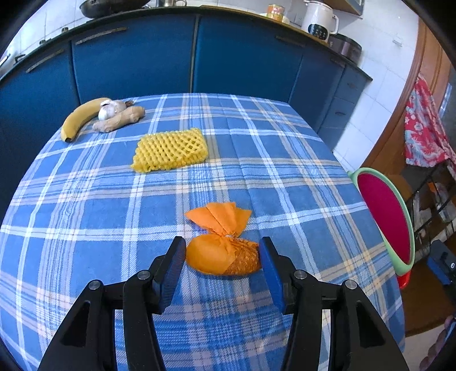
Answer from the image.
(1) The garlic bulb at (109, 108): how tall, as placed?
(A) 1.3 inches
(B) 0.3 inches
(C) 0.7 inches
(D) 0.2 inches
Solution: (A) 1.3 inches
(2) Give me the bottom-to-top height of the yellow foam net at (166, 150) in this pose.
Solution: 0.7 inches.
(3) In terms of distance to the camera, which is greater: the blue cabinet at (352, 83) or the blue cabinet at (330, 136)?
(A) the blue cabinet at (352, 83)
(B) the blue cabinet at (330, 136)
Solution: (B) the blue cabinet at (330, 136)
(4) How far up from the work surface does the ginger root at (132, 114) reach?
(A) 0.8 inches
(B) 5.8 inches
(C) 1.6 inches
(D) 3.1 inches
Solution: (A) 0.8 inches
